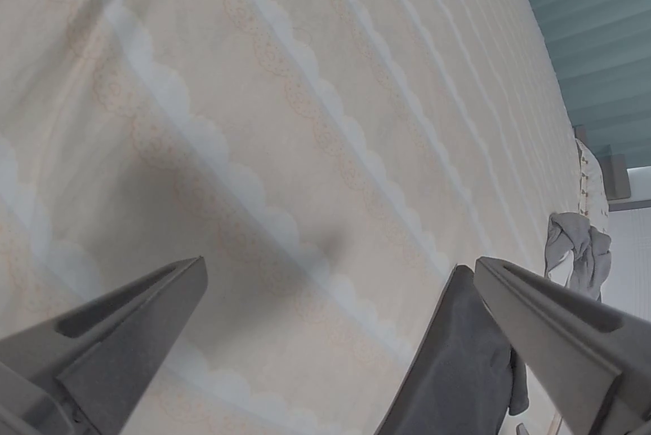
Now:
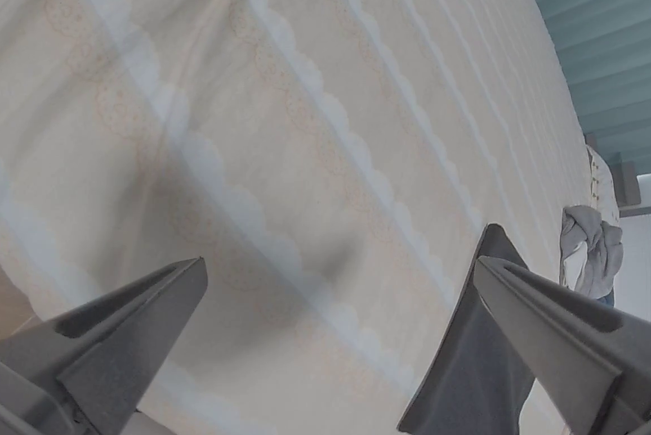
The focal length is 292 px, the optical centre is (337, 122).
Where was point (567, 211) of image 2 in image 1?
[554, 219]
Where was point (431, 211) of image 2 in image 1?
[381, 274]
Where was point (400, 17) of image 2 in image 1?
[349, 38]
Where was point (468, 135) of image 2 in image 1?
[436, 171]
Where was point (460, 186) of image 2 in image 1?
[422, 234]
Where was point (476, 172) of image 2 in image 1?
[444, 213]
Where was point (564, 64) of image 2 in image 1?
[554, 56]
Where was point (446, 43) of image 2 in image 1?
[412, 62]
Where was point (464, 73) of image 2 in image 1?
[434, 95]
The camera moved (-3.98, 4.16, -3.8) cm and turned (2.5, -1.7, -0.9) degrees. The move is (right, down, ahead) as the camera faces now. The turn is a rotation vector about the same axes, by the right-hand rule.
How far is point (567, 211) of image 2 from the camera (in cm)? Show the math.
Match in image 1: (554, 219)
Lens distortion: too large to triangulate
Depth ≈ 54.7 cm
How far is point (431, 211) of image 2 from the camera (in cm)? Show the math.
Match in image 1: (381, 274)
Lens distortion: too large to triangulate
Depth ≈ 21.4 cm
